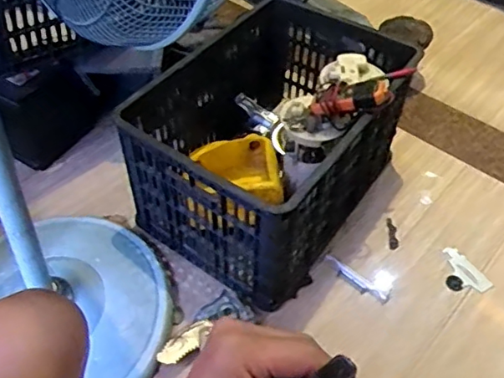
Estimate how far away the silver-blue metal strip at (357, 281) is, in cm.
97.5
